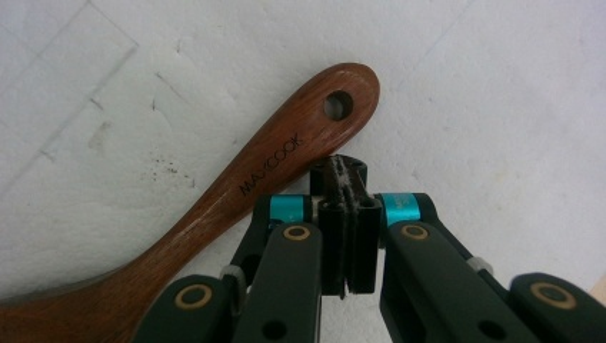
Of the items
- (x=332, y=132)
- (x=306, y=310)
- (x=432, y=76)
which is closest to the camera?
(x=306, y=310)

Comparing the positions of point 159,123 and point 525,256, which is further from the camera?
point 525,256

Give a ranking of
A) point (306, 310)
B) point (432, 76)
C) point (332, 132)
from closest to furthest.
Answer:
1. point (306, 310)
2. point (332, 132)
3. point (432, 76)

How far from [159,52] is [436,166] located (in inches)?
4.21

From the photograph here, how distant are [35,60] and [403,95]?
124 mm

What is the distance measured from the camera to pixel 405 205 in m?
0.075

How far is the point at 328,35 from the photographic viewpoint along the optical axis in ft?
0.358

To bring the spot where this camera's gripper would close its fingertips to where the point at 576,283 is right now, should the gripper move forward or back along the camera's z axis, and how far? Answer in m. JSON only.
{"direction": "forward", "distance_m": 0.019}

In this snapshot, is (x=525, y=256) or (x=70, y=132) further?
(x=525, y=256)

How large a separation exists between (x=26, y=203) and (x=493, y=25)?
0.581 ft

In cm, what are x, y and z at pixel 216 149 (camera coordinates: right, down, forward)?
(-3.0, -0.7, 10.8)

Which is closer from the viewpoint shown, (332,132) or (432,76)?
(332,132)

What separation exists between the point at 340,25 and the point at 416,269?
0.287 feet

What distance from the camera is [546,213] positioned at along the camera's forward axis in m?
0.126

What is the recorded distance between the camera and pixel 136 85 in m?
0.103

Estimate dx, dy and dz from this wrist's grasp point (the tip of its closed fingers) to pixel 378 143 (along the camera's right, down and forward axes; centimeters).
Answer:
(1.9, -1.7, 0.2)

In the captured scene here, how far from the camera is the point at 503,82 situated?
11.9 cm

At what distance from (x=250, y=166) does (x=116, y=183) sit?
0.051 meters

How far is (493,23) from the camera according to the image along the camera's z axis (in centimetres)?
11.6

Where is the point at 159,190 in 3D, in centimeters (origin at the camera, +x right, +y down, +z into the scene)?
(-5.0, 0.7, 10.7)

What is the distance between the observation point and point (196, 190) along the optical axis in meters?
0.109

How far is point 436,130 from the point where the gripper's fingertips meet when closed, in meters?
0.047

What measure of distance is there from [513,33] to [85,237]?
0.173m

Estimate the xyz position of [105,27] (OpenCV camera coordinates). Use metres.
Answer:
(-0.065, -0.047, 0.100)

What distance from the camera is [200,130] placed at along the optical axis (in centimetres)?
10.7

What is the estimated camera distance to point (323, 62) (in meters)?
0.110

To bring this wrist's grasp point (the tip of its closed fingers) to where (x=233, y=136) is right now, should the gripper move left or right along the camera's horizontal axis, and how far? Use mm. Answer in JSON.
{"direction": "left", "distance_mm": 33}
